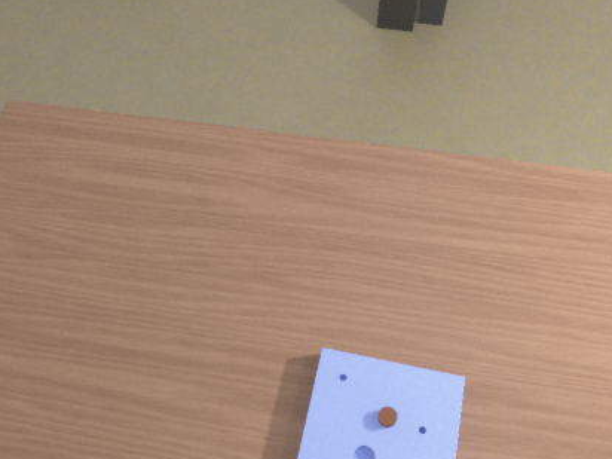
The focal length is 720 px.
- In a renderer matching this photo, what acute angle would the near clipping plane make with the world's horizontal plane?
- Approx. 31 deg.
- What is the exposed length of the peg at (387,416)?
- Approx. 8 mm.
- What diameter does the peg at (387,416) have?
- Approx. 21 mm.
